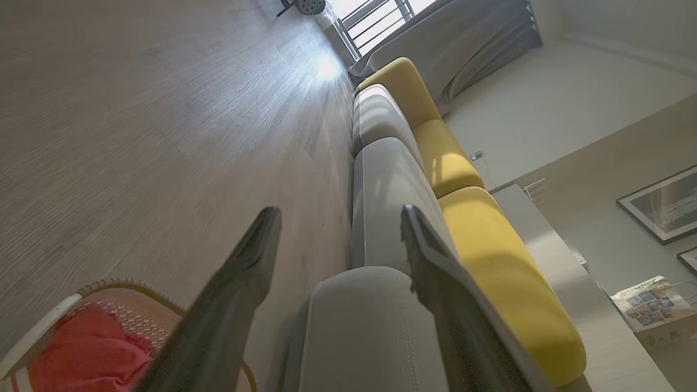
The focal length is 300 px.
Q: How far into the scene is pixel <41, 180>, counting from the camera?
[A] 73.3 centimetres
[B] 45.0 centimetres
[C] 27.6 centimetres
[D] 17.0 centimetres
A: [B] 45.0 centimetres
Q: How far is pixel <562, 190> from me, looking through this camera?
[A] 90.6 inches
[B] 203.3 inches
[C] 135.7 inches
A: [A] 90.6 inches
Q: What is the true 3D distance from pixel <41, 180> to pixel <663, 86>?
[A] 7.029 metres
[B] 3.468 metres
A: [B] 3.468 metres
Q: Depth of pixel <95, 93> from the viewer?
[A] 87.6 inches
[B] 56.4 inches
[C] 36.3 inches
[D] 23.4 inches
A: [D] 23.4 inches
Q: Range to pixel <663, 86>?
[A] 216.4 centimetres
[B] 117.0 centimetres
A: [A] 216.4 centimetres
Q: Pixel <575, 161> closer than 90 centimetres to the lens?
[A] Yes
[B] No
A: [B] No
